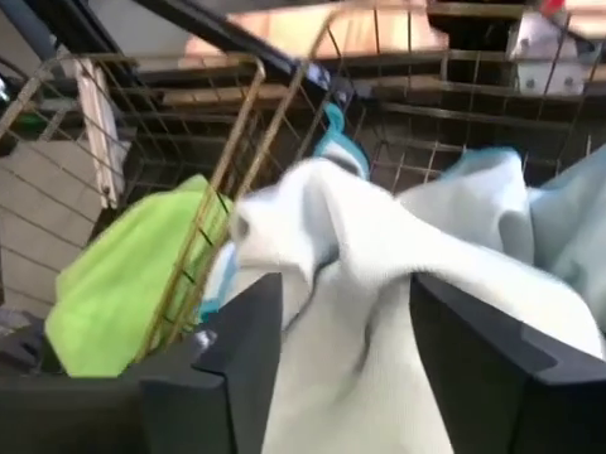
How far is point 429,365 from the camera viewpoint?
0.306 ft

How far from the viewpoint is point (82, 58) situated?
0.391m

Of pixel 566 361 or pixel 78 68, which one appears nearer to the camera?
pixel 566 361

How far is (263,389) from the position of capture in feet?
0.265

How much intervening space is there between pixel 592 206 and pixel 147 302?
293mm

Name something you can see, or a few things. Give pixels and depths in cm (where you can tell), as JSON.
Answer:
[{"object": "green towel", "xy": [124, 290], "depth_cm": 32.1}, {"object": "pale blue-white towel", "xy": [345, 317]}]

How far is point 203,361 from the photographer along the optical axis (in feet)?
0.203

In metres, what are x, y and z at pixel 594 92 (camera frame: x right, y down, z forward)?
(0.255, -0.118, 0.347)

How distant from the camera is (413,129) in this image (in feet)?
1.294

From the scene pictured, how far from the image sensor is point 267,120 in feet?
1.445

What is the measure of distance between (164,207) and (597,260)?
0.302m

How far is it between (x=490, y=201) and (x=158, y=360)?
0.217 m

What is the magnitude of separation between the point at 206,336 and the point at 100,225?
42.1 cm

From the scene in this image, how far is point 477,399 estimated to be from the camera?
0.237 feet

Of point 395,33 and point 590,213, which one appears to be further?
point 395,33

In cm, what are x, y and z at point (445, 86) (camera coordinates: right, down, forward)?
(12.6, -12.4, 35.7)

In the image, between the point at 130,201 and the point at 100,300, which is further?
the point at 130,201

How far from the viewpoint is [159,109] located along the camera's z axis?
0.471 meters
